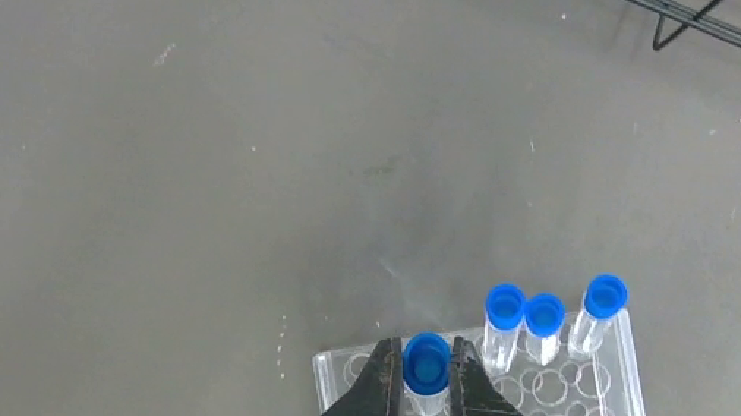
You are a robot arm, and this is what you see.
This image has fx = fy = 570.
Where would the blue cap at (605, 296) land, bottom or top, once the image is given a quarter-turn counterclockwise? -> top
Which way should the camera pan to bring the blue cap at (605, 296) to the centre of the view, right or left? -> right
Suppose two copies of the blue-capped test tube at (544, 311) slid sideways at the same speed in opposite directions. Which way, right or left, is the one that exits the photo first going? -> right
